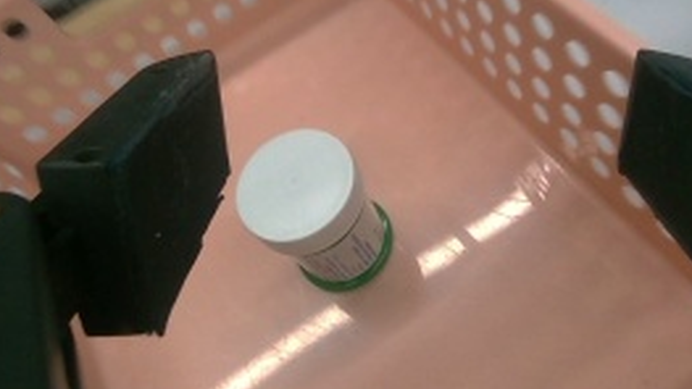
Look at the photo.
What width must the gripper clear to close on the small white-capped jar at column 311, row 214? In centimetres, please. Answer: 3.4 cm
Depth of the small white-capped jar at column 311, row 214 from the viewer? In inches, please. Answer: 6.8 in
